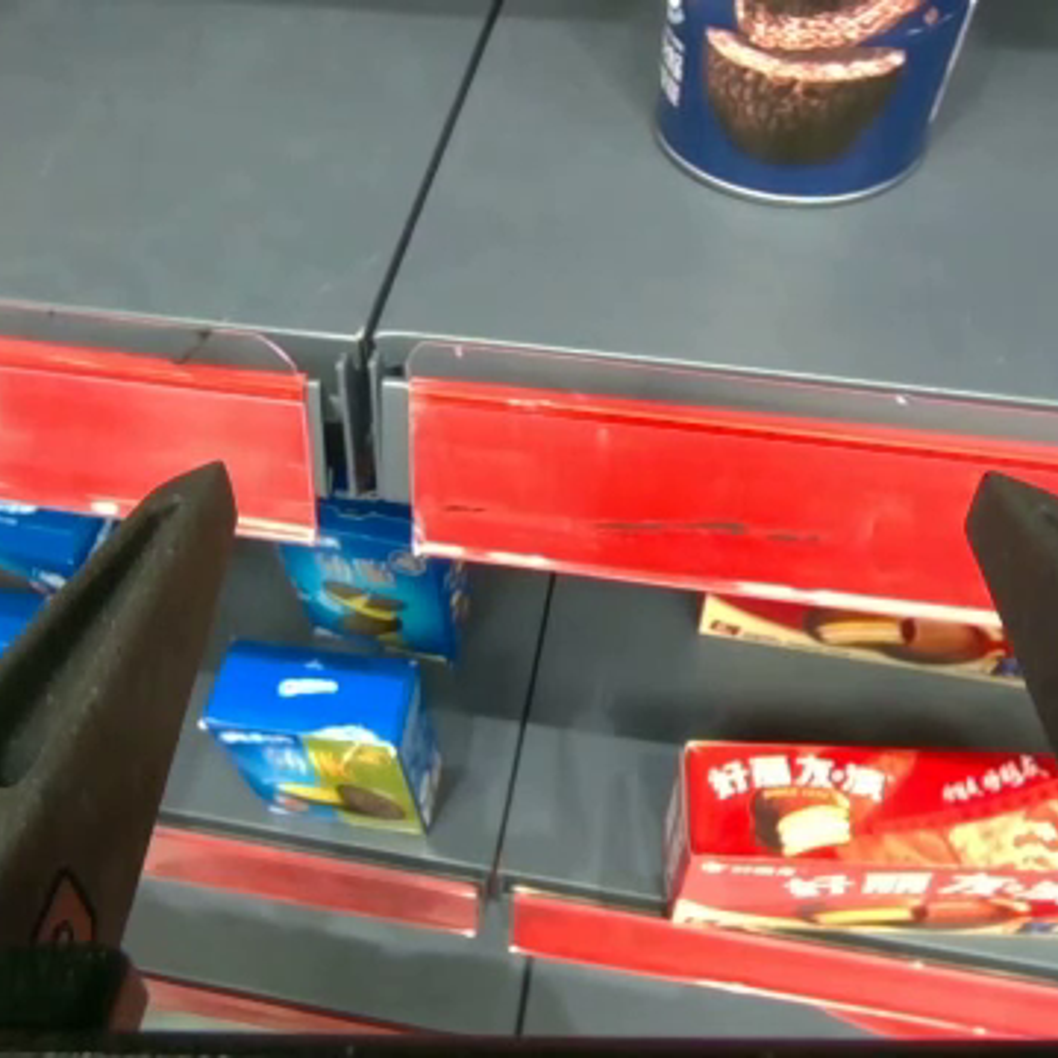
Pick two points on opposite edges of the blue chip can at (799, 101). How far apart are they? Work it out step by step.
Physical size ≈ 6.0 cm
Edges: (662, 101), (938, 101)
Size in pixels = 938 − 662 = 276 px
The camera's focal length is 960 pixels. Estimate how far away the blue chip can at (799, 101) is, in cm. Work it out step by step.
Distance from the camera = focal length × physical size ÷ size in pixels = 960 × 6.0 ÷ 276 = 20.9 cm
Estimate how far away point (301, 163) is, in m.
0.228
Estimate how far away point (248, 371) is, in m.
0.209
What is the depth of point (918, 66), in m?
0.198
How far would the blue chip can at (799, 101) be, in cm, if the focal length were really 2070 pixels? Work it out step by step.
Distance from the camera = focal length × physical size ÷ size in pixels = 2070 × 6.0 ÷ 276 = 45.0 cm
